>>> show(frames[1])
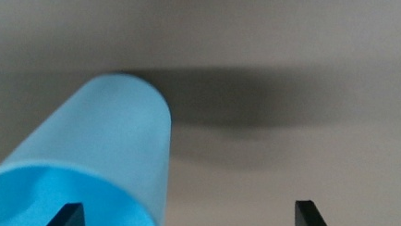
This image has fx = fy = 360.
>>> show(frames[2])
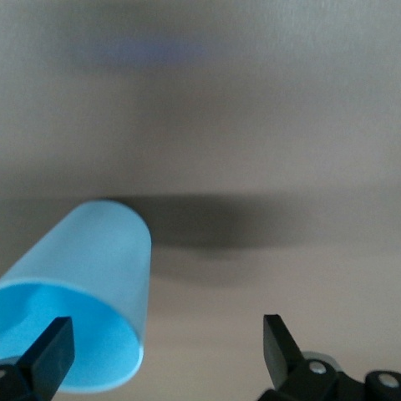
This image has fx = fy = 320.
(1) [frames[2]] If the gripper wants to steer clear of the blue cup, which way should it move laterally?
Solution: right
